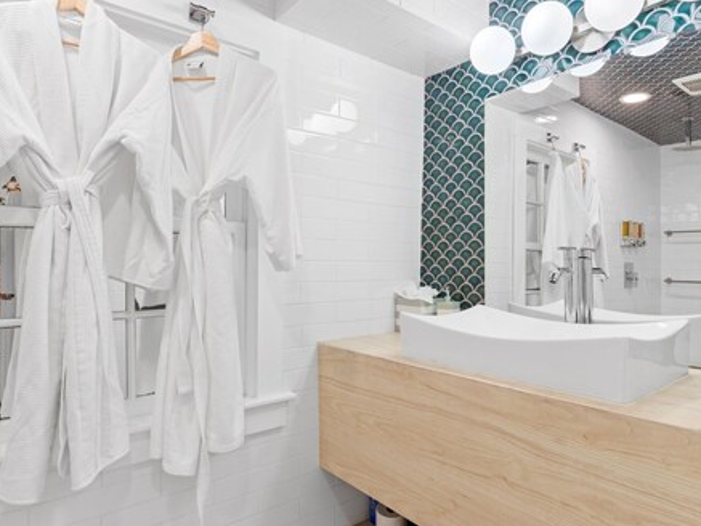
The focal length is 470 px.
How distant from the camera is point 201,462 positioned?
4.87 ft

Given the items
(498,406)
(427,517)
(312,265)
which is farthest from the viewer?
(312,265)

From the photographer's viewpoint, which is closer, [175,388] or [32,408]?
[32,408]

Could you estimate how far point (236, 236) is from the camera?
6.10 ft

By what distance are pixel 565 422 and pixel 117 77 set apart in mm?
1552

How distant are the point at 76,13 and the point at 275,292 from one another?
106 cm

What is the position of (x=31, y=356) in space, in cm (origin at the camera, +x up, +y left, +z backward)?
(-24, 81, -125)

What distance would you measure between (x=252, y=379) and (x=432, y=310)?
814 mm

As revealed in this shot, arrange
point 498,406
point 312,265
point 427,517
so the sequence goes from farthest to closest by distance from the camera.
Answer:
point 312,265
point 427,517
point 498,406

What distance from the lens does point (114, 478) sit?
1548 mm

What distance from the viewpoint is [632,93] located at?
1504 mm

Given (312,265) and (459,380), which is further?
(312,265)

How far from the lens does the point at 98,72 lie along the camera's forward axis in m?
1.37

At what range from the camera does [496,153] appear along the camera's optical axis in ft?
6.48

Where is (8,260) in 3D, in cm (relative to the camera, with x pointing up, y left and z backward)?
(1, 105, -151)

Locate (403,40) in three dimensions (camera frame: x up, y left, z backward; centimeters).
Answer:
(94, -23, -196)

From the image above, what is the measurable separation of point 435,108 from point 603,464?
175cm

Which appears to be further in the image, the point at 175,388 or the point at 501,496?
the point at 175,388

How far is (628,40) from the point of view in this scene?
60.4 inches

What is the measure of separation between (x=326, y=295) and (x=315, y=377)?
0.34 meters

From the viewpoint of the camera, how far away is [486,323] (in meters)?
1.68

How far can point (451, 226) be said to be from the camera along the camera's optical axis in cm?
217

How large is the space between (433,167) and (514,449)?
1437 millimetres
